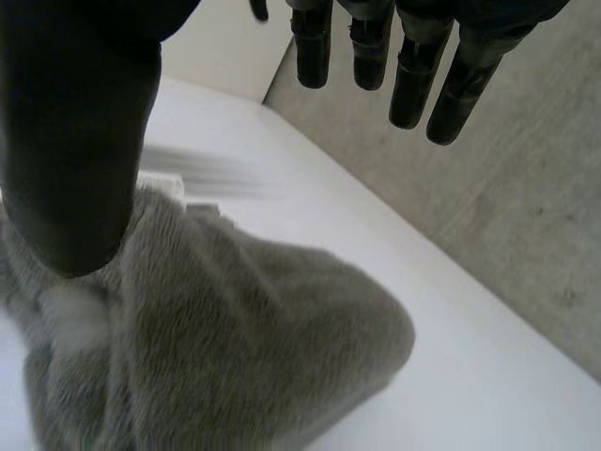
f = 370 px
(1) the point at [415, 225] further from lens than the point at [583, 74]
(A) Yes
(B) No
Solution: A
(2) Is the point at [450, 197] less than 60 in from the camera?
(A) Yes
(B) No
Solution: A
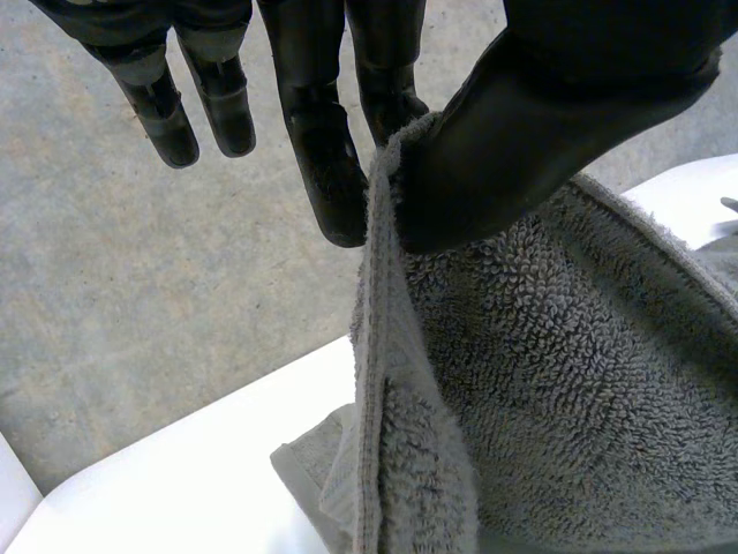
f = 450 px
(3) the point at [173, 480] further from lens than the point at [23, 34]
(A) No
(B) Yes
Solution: A
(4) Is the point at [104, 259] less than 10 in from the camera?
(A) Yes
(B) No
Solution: B
